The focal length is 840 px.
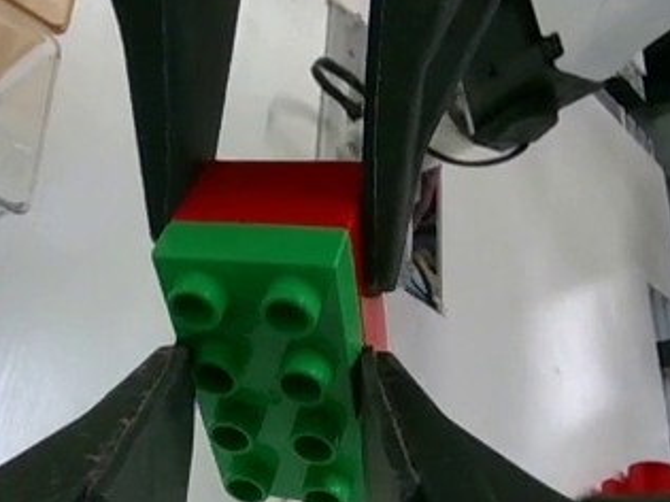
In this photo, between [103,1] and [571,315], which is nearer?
[103,1]

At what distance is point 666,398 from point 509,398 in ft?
1.03

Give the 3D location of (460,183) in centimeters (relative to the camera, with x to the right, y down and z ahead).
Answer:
(9.9, -5.3, 66.5)

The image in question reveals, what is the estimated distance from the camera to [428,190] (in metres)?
0.62

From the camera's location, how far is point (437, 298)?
1.925 ft

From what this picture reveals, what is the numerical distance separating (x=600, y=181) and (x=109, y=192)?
25.23 inches

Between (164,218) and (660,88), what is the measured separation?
1578mm

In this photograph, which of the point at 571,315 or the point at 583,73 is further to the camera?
the point at 571,315

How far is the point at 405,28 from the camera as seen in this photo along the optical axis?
0.13 meters

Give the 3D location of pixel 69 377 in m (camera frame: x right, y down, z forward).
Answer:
(-0.114, 0.054, 0.354)

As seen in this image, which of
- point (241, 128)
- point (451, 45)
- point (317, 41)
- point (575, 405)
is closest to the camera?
point (451, 45)

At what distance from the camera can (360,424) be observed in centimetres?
14.5

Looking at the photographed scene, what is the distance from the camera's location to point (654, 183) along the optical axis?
3.429 feet

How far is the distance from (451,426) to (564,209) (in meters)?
0.73

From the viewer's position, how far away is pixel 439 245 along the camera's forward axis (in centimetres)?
61.2

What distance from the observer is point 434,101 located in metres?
0.16

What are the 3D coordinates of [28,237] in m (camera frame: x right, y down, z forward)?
(-0.134, -0.006, 0.362)

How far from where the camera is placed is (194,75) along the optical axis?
14.7 centimetres

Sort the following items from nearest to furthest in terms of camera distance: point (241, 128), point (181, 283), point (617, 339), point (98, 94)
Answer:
point (181, 283)
point (98, 94)
point (241, 128)
point (617, 339)

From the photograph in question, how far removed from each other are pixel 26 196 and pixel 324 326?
19.0 cm

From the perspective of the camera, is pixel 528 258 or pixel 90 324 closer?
pixel 90 324

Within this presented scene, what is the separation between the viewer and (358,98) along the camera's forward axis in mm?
557

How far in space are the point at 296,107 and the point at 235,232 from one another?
411 mm
